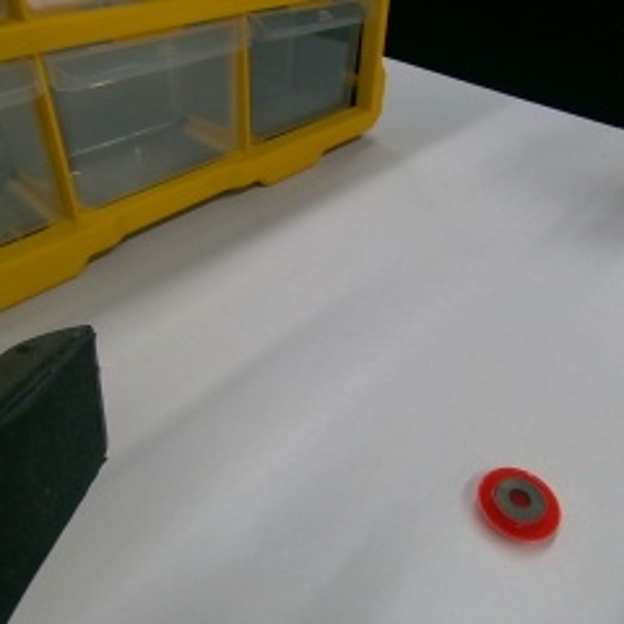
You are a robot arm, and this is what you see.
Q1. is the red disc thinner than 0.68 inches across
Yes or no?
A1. No.

